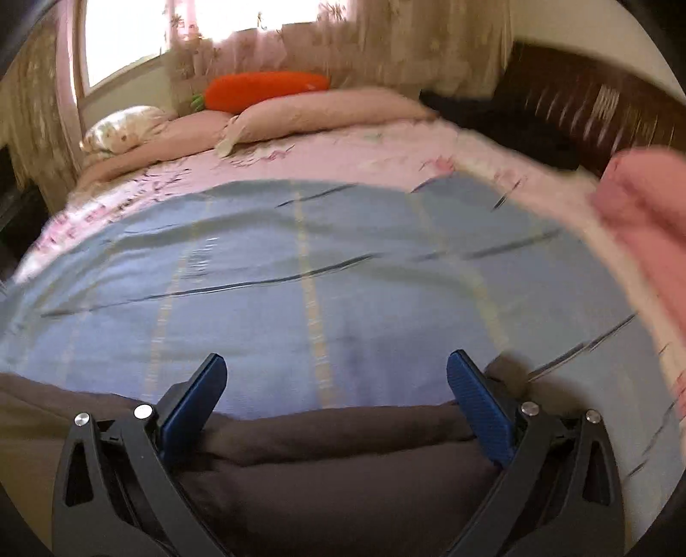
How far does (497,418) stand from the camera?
65 millimetres

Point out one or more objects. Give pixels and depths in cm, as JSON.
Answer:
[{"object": "sheet", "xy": [299, 279], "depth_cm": 27.1}]

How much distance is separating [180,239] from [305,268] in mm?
200

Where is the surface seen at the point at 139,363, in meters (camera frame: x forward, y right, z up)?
(0.191, -0.196, -0.084)

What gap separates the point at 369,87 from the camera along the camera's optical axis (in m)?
0.871

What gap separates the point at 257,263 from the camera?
28.8cm

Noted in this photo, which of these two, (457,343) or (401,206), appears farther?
(401,206)

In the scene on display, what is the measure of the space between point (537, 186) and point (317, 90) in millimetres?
817

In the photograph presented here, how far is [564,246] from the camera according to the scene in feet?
0.961

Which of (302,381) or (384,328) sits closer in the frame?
(302,381)

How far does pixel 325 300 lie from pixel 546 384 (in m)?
0.228

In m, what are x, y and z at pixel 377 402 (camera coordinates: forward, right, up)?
(0.180, 0.028, -0.093)

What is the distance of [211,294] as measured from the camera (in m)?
0.256

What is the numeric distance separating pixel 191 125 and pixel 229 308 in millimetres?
781

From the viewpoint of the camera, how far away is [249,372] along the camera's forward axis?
197mm

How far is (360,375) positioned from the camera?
197 millimetres

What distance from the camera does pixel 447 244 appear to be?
0.993 feet

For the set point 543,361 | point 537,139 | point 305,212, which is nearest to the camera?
point 543,361
